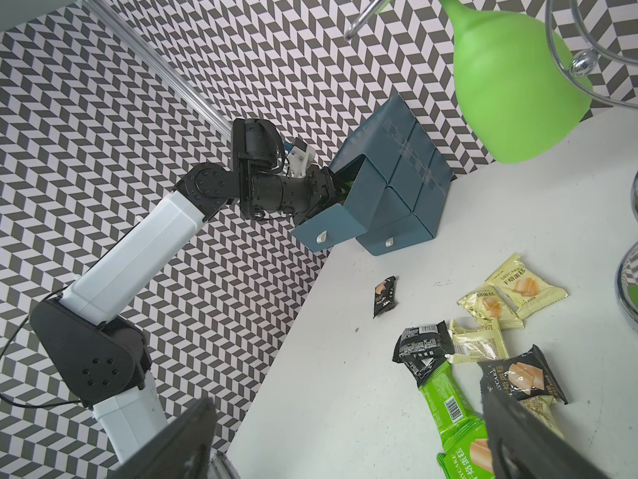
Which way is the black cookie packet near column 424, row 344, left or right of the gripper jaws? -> right
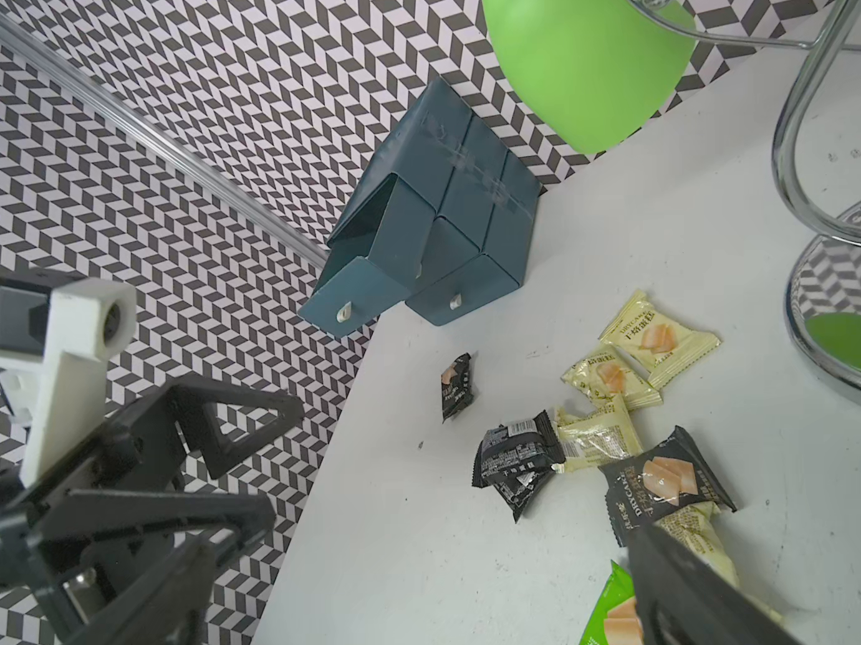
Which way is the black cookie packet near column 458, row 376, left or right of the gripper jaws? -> right
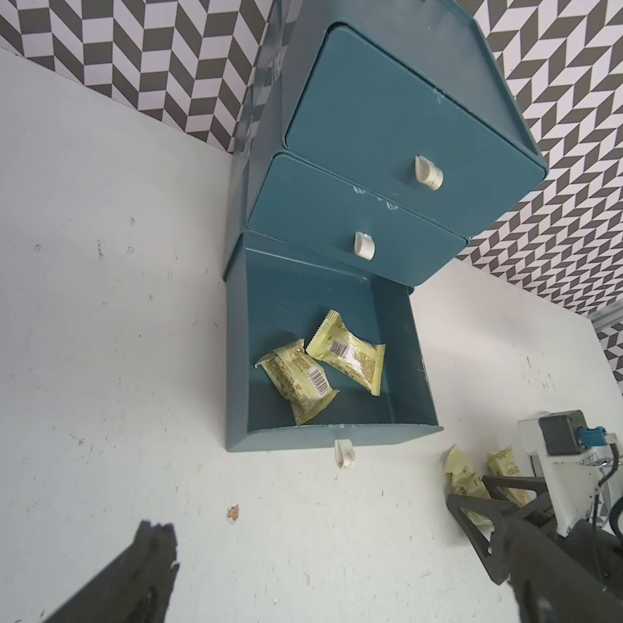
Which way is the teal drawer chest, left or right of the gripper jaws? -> right
